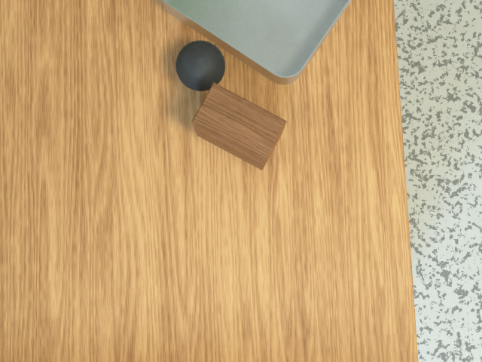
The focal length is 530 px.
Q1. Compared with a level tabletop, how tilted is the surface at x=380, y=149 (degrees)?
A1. 0

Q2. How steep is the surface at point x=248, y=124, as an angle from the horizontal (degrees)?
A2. 0

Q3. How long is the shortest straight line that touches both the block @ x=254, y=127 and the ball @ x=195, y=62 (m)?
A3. 0.01

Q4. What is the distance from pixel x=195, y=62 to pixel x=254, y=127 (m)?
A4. 0.10

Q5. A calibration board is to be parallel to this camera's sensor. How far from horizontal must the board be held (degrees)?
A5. 6

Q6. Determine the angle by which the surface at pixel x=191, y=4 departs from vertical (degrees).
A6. 90

